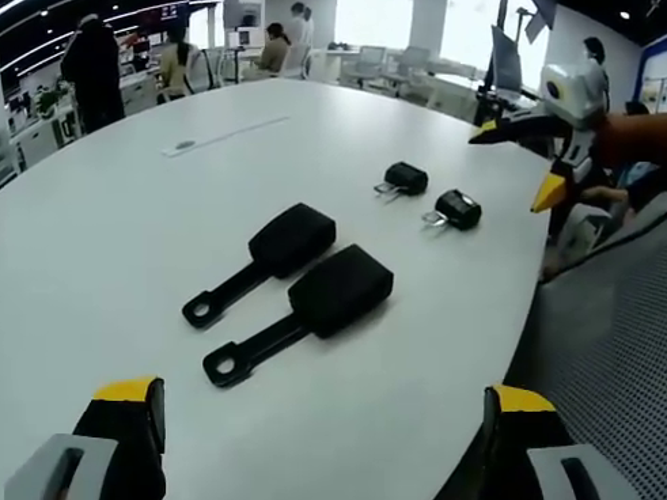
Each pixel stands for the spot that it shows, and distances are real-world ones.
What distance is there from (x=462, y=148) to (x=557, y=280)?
37.9 cm

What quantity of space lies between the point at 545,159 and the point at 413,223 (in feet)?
1.94

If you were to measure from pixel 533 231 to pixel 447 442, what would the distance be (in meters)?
0.32

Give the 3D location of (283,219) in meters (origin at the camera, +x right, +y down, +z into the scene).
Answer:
(-0.046, -0.028, 0.264)

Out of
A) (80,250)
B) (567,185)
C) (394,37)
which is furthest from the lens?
(394,37)

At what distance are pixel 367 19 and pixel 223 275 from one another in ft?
15.46

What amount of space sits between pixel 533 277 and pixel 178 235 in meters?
0.40

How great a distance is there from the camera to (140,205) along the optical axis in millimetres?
320

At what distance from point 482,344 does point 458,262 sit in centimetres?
9.7

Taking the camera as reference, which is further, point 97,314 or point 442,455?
point 97,314

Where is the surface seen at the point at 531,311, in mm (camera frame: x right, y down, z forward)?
(215, 66, 255)

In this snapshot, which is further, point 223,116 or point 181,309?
point 223,116

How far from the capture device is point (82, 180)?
1.238 ft

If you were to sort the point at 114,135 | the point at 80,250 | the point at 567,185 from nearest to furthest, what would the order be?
the point at 567,185
the point at 80,250
the point at 114,135

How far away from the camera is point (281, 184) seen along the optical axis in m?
0.37

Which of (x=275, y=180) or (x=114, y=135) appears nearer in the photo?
(x=275, y=180)

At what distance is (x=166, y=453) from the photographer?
5.18 inches

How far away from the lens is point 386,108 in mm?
710

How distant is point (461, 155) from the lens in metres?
0.51

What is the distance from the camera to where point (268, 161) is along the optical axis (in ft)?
1.37

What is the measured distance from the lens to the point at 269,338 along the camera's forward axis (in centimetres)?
20.4

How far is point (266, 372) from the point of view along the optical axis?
0.19 meters

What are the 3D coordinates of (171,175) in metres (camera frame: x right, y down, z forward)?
(-0.243, -0.112, 0.378)
